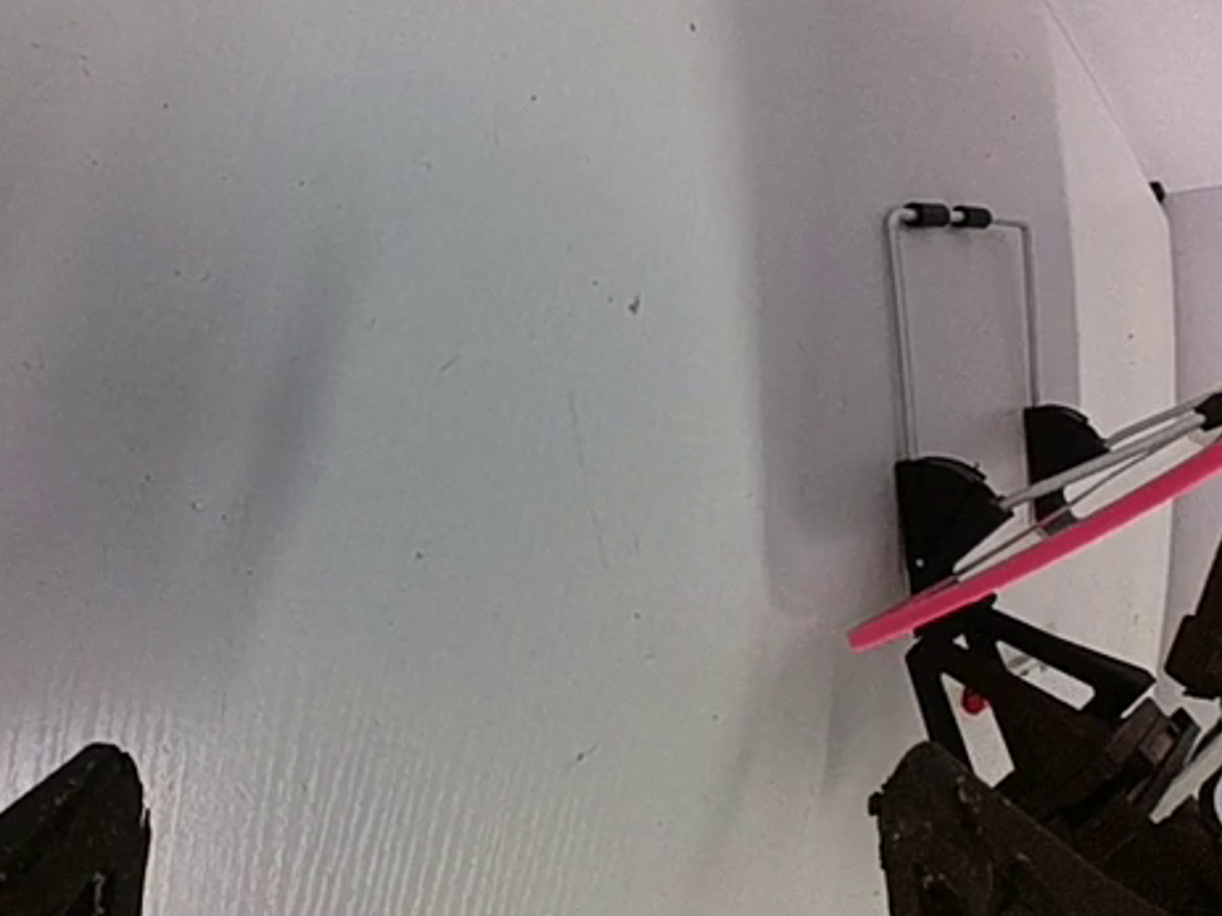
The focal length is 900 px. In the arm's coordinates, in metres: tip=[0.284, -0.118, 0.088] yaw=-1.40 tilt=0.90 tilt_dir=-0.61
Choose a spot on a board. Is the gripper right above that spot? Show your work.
Board: pixel (985, 576)
Going straight down, the gripper lands at: (222, 662)
Gap right in the picture ≈ 0.170 m
Gap up in the picture ≈ 0.006 m
Picture right, in the arm's axes = (cos(yaw), sin(yaw)) = (cos(-1.40), sin(-1.40)) = (0.170, -0.985)
Picture up, in the arm's axes = (-sin(yaw), cos(yaw)) = (0.985, 0.170)
Move = gap right · picture right + gap up · picture up = 0.170 · (0.170, -0.985) + 0.006 · (0.985, 0.170) = (0.035, -0.166) m
New position = tip + move = (0.284, -0.118) + (0.035, -0.166) = (0.319, -0.284) m
Length of the move = √(0.035² + (-0.166)²) = 0.170 m
Lined up (within 0.02 m)? 0.170 ≥ 0.02, so no
